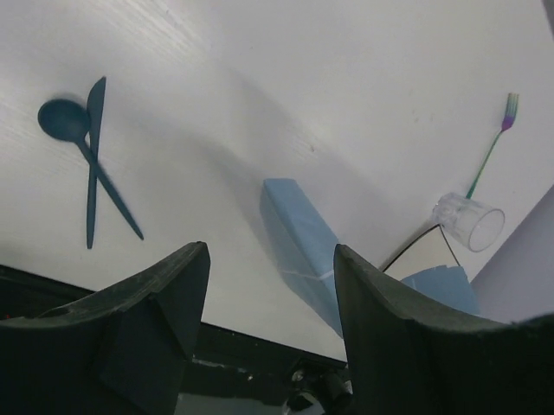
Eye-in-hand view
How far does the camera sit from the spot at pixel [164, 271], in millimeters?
Somewhere near 104 millimeters.
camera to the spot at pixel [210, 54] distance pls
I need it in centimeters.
The spot at pixel [210, 54] sits about 36 centimeters away.
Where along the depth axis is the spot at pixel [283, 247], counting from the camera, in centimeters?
Roughly 51 centimeters from the viewpoint.
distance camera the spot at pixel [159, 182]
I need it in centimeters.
Roughly 39 centimeters.
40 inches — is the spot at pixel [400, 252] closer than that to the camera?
yes
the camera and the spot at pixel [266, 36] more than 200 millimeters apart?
yes
